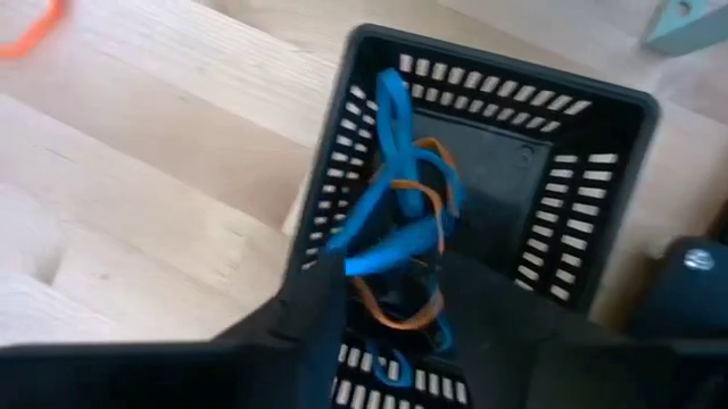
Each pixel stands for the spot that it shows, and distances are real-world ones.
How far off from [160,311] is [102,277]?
4.1 cm

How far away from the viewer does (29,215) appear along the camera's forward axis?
0.219 metres

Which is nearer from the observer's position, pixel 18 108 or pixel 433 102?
pixel 433 102

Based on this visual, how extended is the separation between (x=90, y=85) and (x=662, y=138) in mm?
304

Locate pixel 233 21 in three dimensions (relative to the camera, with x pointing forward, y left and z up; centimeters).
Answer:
(19.7, 6.9, 9.8)

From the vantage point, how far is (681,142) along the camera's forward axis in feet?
0.574

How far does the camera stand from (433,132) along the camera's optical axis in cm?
18.6

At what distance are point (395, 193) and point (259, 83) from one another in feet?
0.307

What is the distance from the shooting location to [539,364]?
6.0 centimetres

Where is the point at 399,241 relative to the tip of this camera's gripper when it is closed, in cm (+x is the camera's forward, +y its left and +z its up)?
(5.4, -0.6, 0.2)

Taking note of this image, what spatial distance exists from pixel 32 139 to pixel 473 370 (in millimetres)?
268

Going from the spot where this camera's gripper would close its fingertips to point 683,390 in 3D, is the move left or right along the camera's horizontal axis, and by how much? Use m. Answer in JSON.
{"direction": "right", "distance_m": 0.022}

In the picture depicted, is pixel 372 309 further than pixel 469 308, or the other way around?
pixel 372 309

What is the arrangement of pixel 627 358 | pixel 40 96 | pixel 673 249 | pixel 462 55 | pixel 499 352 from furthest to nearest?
pixel 40 96
pixel 673 249
pixel 462 55
pixel 499 352
pixel 627 358

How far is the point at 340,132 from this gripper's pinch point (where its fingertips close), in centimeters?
6.3

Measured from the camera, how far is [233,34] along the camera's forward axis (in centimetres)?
19.7

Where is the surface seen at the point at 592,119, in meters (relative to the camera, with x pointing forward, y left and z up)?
(0.144, -0.090, 0.033)

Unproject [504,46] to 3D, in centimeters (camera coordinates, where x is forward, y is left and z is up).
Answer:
(18.1, -7.0, 7.8)

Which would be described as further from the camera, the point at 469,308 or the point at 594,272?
the point at 594,272

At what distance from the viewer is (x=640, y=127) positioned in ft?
0.418

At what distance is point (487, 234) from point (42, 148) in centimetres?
25.8

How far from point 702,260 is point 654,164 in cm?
4.9

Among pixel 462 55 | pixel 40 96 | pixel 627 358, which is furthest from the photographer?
pixel 40 96

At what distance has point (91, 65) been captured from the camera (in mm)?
208

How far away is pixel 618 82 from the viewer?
6.94 inches

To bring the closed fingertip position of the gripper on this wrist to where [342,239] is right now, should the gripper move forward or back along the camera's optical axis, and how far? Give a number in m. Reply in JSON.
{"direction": "forward", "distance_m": 0.052}

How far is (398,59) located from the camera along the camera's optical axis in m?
0.145
